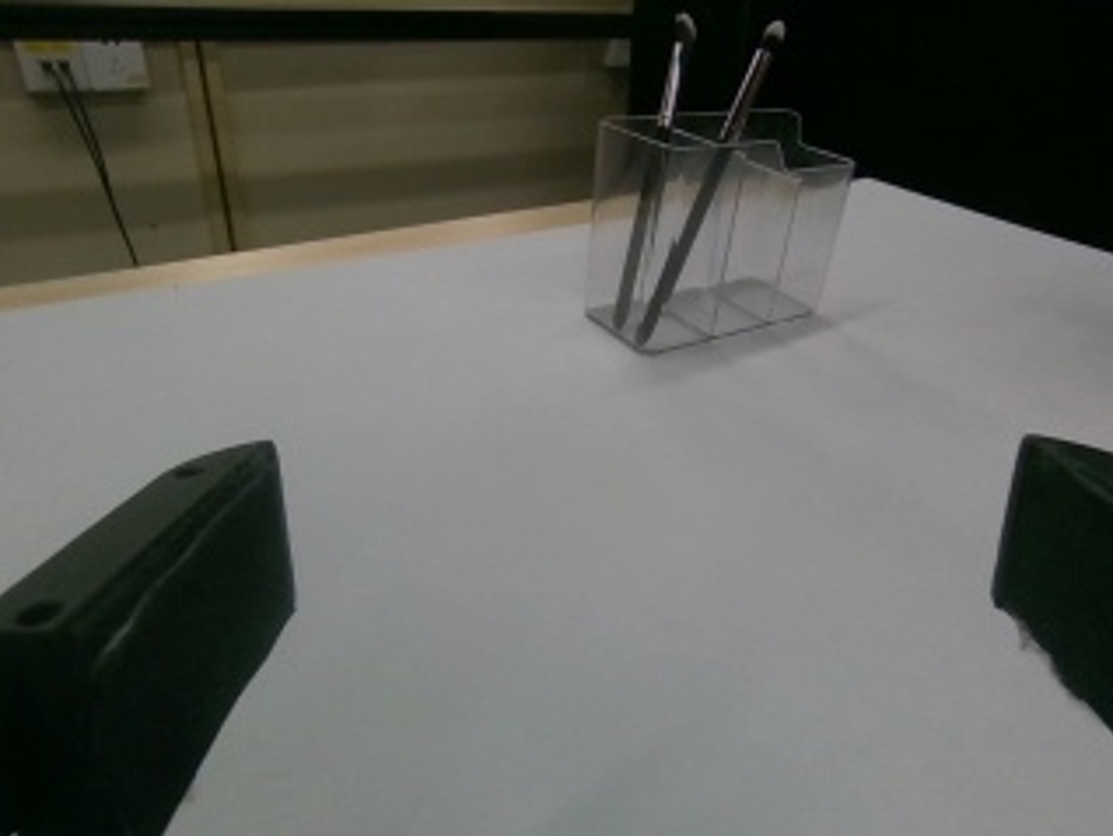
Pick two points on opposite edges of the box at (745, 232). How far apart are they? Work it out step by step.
Physical size ≈ 13.2 cm
Opposite edges: (593, 232), (838, 232)
Size in the image = 838 − 593 = 245 px
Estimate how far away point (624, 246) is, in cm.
36.4
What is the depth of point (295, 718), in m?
0.19
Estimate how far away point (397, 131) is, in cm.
157.8
